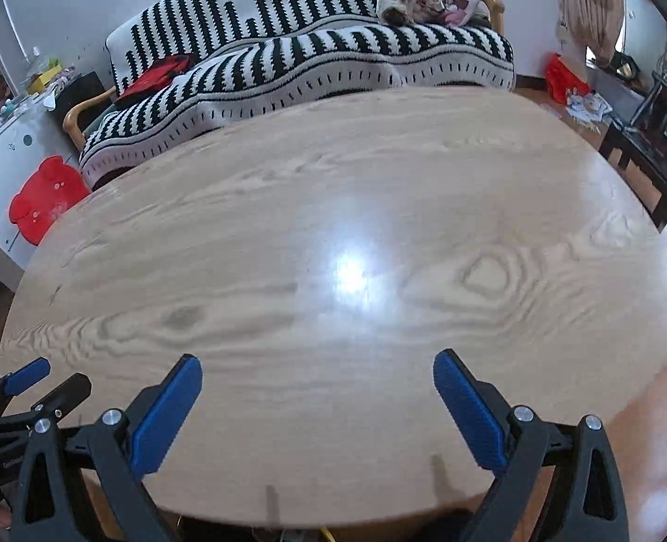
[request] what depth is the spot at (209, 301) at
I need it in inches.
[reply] 9.1
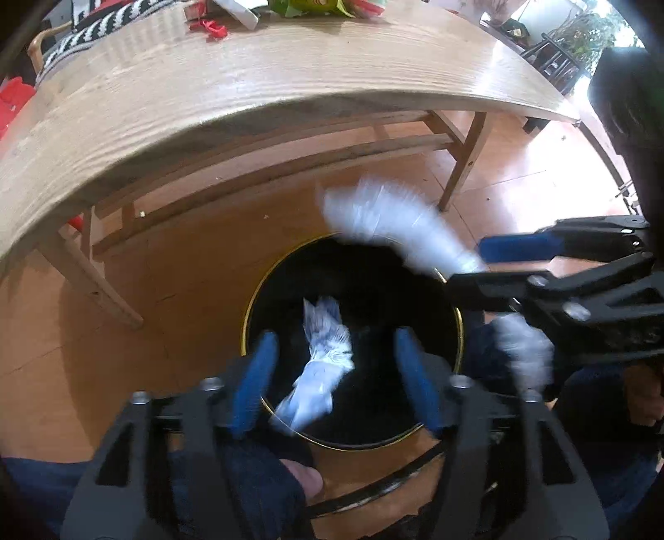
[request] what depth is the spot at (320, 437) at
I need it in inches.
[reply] 8.5
